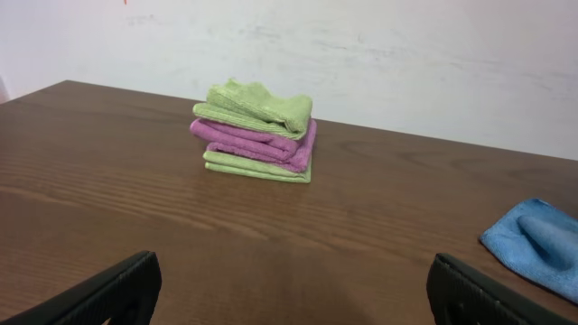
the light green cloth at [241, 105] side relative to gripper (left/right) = left
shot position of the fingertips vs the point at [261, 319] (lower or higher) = higher
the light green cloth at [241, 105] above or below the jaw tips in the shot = above
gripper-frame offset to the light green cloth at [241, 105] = left by 0.066 m, down by 0.030 m, forward by 0.311 m
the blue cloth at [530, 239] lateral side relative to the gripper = right
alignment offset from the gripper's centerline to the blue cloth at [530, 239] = right by 0.306 m, down by 0.179 m
